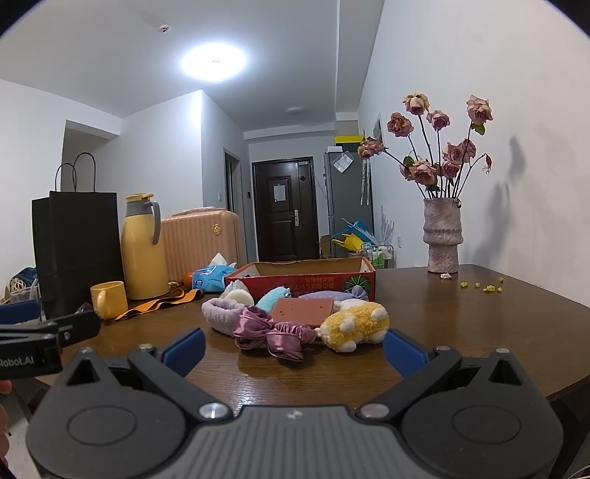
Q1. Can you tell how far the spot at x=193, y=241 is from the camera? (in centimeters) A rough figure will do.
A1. 84cm

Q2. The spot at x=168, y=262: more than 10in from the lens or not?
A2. Yes

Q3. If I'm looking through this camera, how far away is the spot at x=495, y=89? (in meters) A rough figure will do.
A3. 0.53m

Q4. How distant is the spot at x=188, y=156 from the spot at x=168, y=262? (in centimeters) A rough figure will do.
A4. 251cm

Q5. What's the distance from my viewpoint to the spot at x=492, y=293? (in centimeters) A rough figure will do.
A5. 52cm

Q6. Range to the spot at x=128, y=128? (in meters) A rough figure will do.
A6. 2.87m

